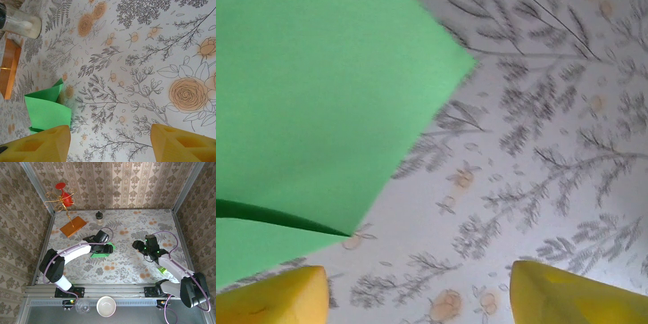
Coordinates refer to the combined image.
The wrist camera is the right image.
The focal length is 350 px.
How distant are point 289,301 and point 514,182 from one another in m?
0.15

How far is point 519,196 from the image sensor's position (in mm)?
198

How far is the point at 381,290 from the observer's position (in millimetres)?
173

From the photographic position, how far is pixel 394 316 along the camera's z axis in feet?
0.58

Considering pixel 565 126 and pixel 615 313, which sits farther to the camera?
pixel 565 126

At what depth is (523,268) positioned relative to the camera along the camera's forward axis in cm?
8.6

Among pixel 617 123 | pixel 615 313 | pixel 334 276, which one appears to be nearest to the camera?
pixel 615 313

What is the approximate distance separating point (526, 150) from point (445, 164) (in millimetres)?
49

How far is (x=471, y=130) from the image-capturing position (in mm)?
180

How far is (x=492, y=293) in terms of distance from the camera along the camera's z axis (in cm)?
20.0

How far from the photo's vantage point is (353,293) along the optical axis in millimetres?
167

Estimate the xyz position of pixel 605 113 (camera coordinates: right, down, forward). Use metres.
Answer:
(0.105, -0.030, 0.215)

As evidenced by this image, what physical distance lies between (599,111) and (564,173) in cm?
4.4

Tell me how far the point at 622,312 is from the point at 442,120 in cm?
11.8

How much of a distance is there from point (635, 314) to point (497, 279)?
138 millimetres

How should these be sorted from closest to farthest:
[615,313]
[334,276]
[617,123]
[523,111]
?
1. [615,313]
2. [334,276]
3. [523,111]
4. [617,123]

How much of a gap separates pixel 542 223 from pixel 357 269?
0.358 feet

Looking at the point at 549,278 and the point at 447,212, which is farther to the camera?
the point at 447,212

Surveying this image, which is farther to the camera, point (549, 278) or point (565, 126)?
point (565, 126)

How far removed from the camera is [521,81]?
18.8 cm

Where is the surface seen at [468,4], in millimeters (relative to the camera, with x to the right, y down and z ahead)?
(18, -77, 169)

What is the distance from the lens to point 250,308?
0.07 meters

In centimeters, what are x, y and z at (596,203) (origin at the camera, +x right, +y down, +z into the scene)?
(10.3, 2.6, 22.2)
